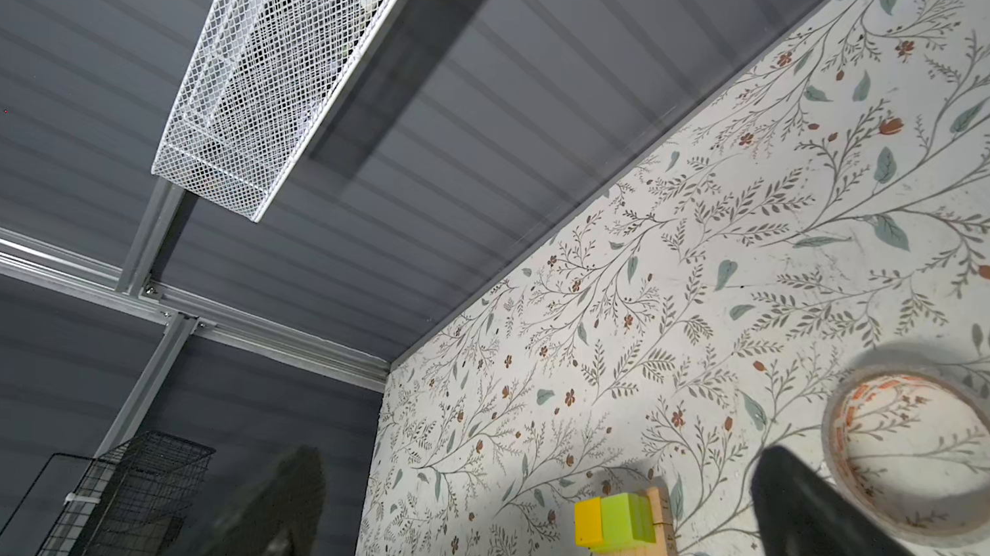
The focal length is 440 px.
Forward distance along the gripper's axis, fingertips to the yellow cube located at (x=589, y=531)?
The approach depth from the fingertips to the yellow cube located at (x=589, y=531) is about 15.4 cm.
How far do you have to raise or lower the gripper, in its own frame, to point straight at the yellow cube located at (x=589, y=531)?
For the arm to point straight at the yellow cube located at (x=589, y=531), its up/down shift in the gripper's frame is 29.3 cm down.
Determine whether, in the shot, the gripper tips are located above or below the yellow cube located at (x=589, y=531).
The gripper tips appear above the yellow cube located at (x=589, y=531) in the shot.
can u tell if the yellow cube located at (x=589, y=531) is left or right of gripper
To bring the tool in line with the yellow cube located at (x=589, y=531), nudge it right.
